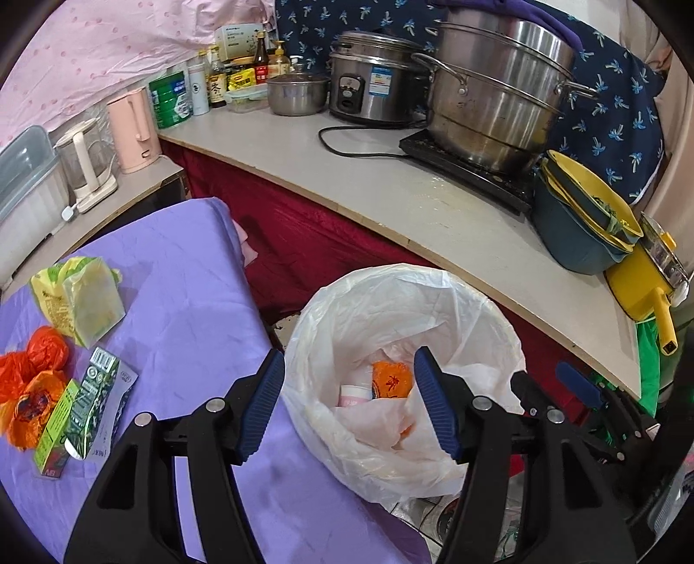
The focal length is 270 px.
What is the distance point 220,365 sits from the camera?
248 millimetres

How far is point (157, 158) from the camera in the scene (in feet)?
1.922

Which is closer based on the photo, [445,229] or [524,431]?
[524,431]

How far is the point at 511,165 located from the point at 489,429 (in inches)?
20.12

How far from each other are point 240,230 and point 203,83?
61.8 centimetres

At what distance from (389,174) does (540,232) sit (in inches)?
11.84

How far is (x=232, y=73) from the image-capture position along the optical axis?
2.214 feet

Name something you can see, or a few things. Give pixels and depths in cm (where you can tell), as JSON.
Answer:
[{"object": "steel steamer pot", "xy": [499, 100], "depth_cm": 30.5}, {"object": "yellow pot", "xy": [642, 286]}, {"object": "purple cloth", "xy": [182, 304], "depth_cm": 28.5}, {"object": "counter", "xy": [390, 195], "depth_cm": 40.0}, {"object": "yellow-green wrapper", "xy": [80, 300]}, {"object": "orange packet", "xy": [390, 380], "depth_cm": 41.7}]

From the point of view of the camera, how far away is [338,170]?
1.436 ft

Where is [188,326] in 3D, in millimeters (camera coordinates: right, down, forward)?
(-187, 53, 268)

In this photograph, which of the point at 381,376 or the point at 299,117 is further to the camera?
the point at 299,117

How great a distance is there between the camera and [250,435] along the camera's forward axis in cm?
7.1

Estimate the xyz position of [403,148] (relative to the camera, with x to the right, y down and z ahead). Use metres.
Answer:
(0.108, -0.258, 0.465)

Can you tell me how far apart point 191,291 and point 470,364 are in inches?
15.15

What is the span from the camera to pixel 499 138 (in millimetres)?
357

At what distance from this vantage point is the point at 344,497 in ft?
0.603

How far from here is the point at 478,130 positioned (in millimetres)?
364

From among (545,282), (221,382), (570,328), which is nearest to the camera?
(221,382)
